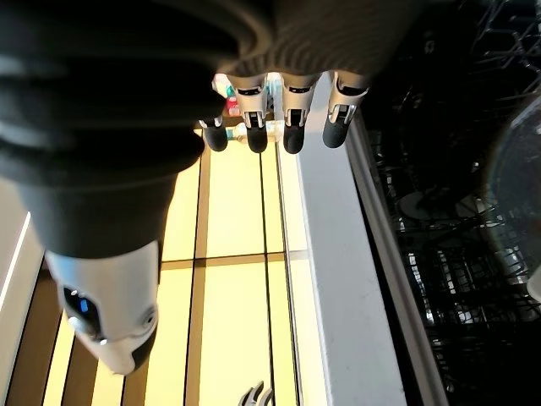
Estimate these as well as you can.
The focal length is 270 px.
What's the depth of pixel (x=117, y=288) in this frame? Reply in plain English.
Maybe 74 mm.

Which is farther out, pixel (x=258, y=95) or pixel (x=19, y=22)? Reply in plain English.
It's pixel (x=258, y=95).

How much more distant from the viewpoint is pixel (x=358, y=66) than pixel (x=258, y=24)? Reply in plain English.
22 mm behind.

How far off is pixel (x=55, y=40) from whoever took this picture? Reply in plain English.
It's roughly 42 mm from the lens.

